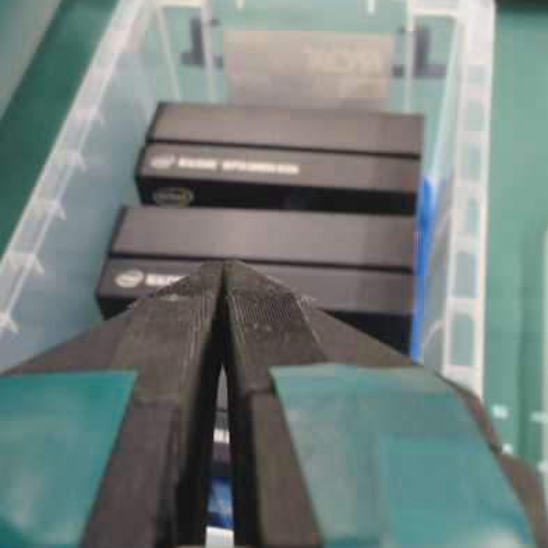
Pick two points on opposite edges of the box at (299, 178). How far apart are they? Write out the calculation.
Real size ≈ 14.3 cm
Opposite edges: (137, 173), (417, 183)
Apparent size = √((417 - 137)² + (183 - 173)²) = 280 px
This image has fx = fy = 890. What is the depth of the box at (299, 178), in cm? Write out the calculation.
Depth = focal length × real size / apparent size = 890 × 14.3 / 280 = 45.5 cm
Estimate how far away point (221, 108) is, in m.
0.493
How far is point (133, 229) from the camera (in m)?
0.439
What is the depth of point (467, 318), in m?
0.331
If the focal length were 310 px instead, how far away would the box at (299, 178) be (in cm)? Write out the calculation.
Depth = focal length × real size / apparent size = 310 × 14.3 / 280 = 15.8 cm
